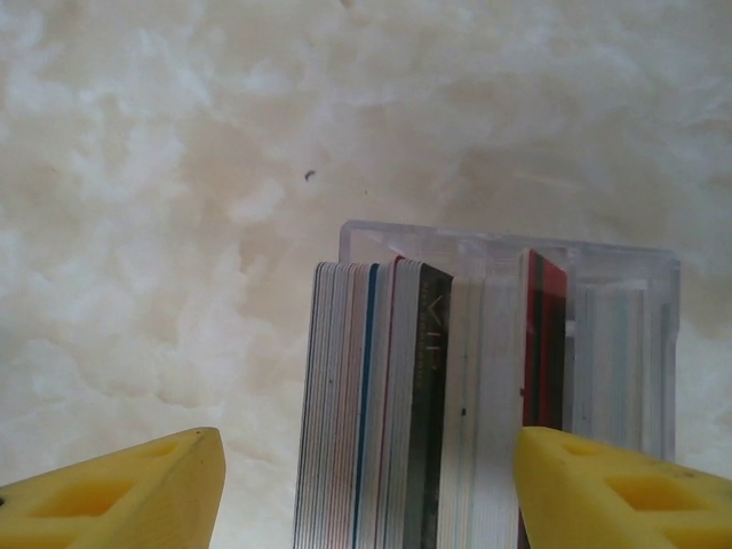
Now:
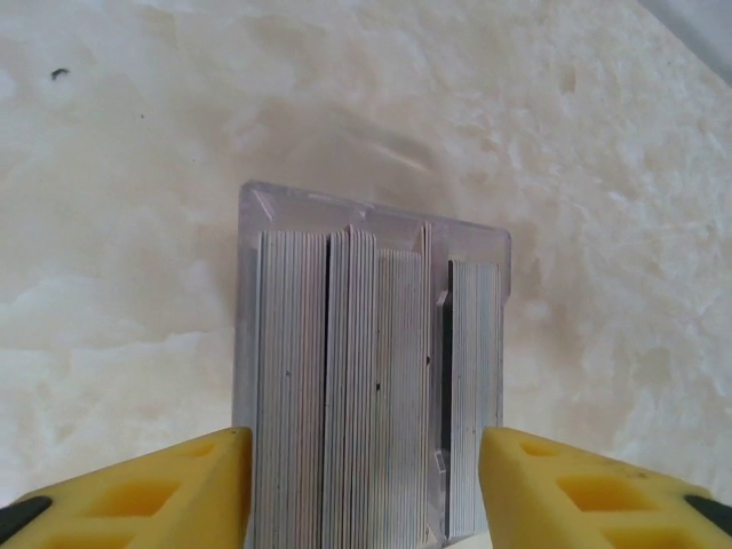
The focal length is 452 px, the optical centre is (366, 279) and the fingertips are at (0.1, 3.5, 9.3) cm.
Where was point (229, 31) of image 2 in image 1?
[428, 104]
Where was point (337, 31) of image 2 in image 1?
[531, 71]
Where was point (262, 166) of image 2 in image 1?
[466, 213]
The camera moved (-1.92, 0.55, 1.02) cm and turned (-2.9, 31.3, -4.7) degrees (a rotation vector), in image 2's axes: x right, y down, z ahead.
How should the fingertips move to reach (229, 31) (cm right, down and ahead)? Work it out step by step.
In image 1: (428, 104)
Lens distortion: small
Without the rotation = (428, 104) rotated by (2.9, -31.3, 4.7) degrees = (186, 58)
Disparity in x = 186 − 229 = -43 px
Pixels from centre = 186 − 366 = -180 px
Depth = (focal length × move right − pixels from centre × move ahead) / disparity = (452 × (-1.92) − (-180) × 1.02) / (-43) = (-867.84 − (-183.6)) / (-43) = -684.24 / (-43) = 15.9 cm
Right of the camera = (x − centre x) × depth / focal length = (229 − 366) × 15.9 / 452 = -4.8 cm
Down from the camera = (y − centre y) × depth / focal length = (31 − 279) × 15.9 / 452 = -8.7 cm
From the fingertips = (right, down, depth) − fingertips = (-4.8, -8.7, 15.9) − (0.1, 3.5, 9.3) = (-4.9, -12.2, 6.6) cm
If I closed now, would that point be between the fingertips? no
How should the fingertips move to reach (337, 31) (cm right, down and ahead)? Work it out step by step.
In image 1: (531, 71)
Lens distortion: small
Without the rotation = (531, 71) rotated by (2.9, -31.3, 4.7) degrees = (294, 58)
Disparity in x = 294 − 337 = -43 px
Pixels from centre = 294 − 366 = -72 px
Depth = (focal length × move right − pixels from centre × move ahead) / disparity = (452 × (-1.92) − (-72) × 1.02) / (-43) = (-867.84 − (-73.44)) / (-43) = -794.4 / (-43) = 18.5 cm
Right of the camera ≈ -1.2 cm
Down from the camera ≈ -10.3 cm
From the fingertips = (right, down, depth) − fingertips = (-1.2, -10.3, 18.5) − (0.1, 3.5, 9.3) = (-1.3, -13.8, 9.2) cm
If I closed now, would that point be between the fingertips? no
